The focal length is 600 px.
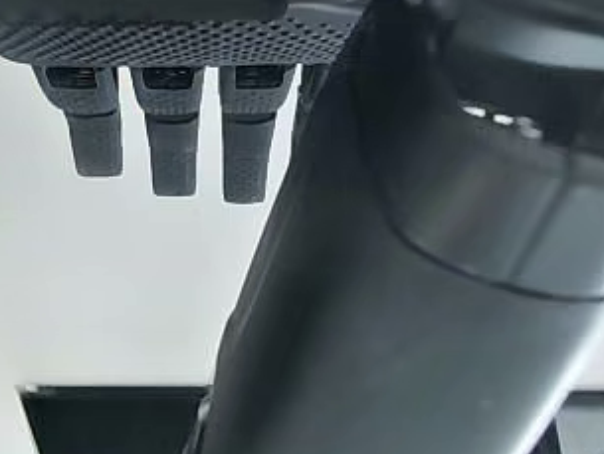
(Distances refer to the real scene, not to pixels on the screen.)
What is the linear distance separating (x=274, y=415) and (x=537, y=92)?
0.042m

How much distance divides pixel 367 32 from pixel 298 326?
3.0 cm

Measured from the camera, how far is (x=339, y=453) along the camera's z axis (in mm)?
67

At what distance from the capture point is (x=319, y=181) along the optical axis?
0.058 m

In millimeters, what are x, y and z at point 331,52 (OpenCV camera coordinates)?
(5, -30, 101)

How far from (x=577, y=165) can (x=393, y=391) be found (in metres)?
0.028

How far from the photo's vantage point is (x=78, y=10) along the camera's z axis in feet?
0.184

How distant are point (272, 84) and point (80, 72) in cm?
4.2

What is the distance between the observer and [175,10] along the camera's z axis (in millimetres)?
57

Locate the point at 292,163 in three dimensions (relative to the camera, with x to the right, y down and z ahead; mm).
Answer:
(-1, -7, 63)

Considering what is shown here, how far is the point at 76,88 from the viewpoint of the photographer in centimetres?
12.9

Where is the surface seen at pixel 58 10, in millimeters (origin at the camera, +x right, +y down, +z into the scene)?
(-24, -22, 55)

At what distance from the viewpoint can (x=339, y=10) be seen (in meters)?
0.088

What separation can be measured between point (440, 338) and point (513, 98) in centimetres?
2.3

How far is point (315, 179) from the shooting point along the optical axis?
59 mm

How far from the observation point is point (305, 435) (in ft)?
0.219

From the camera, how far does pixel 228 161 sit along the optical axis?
179mm

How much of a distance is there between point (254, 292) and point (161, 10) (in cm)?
3.2
